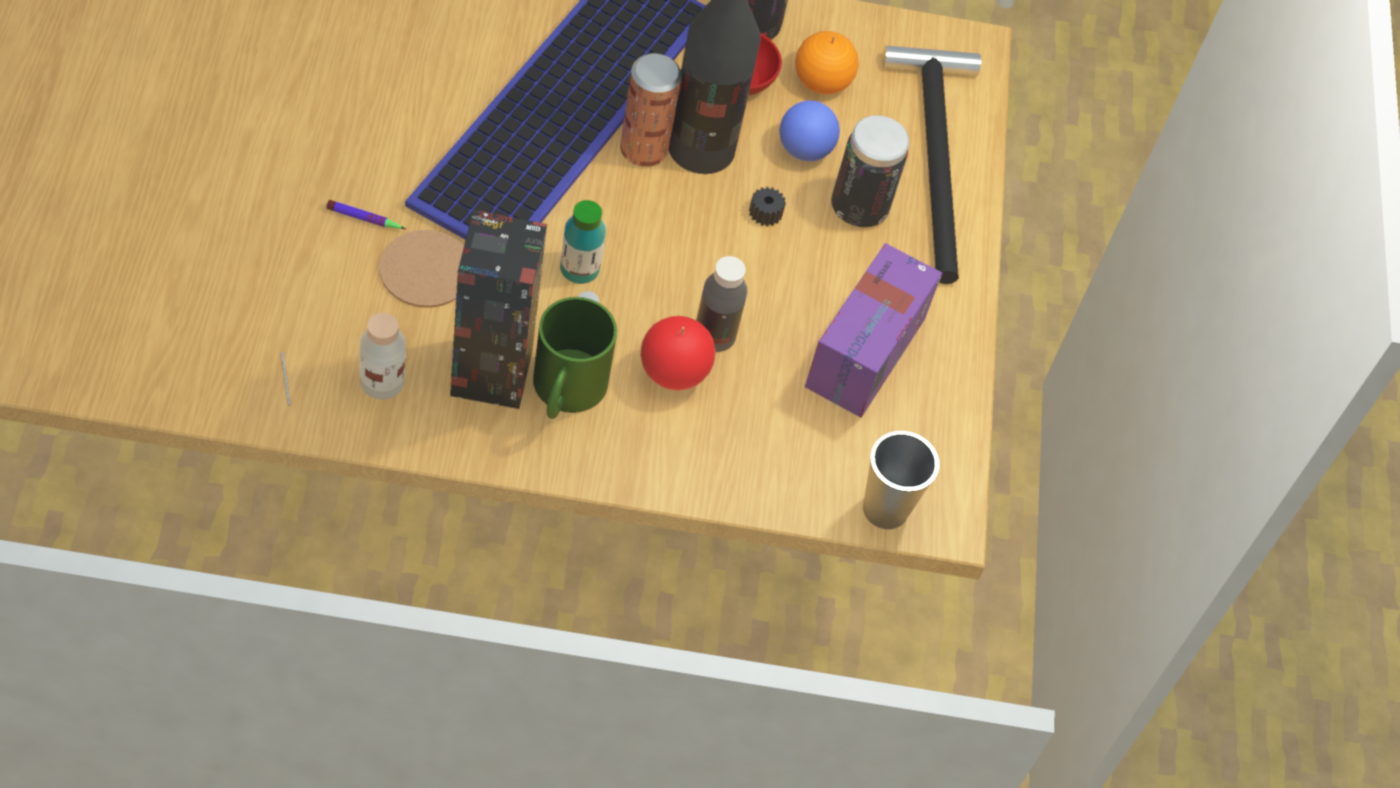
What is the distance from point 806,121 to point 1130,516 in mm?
608

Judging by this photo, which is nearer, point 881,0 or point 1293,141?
point 1293,141

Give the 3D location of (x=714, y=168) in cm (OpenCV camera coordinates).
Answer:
(1.6, -24.7, 244.3)

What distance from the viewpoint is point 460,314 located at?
2128mm

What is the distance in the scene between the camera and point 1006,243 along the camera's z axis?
337.4 cm

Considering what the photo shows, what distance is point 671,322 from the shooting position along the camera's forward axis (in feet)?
7.39

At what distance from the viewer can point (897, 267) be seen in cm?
230.3

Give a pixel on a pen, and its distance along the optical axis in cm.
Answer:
[362, 215], 234.7 cm

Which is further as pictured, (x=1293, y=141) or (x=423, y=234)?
(x=423, y=234)

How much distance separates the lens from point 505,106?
2.44 meters

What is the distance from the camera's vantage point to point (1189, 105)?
264.1 cm

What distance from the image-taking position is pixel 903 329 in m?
2.26

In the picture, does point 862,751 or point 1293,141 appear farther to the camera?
point 1293,141

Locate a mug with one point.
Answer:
[574, 340]

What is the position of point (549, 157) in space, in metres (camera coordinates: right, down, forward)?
(-0.163, -0.256, 2.411)

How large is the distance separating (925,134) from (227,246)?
786 millimetres

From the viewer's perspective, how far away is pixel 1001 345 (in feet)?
10.73

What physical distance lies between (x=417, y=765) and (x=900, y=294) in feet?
2.24

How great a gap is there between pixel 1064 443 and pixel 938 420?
75.6 centimetres
